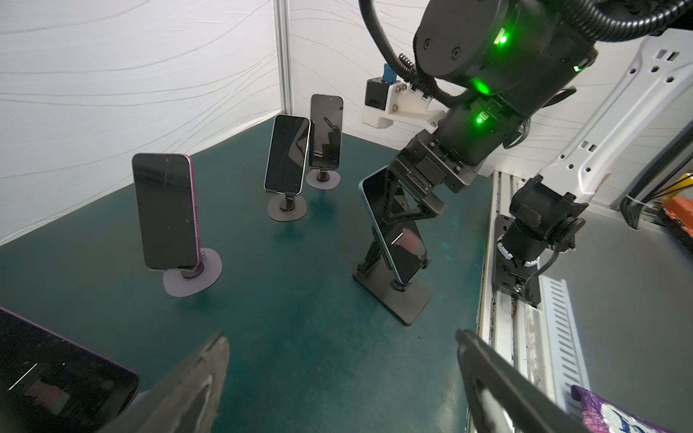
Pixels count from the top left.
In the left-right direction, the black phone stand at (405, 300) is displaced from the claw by 10 cm right.
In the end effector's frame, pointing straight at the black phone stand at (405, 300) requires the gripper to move down.
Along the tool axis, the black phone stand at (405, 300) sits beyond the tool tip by 21 cm.
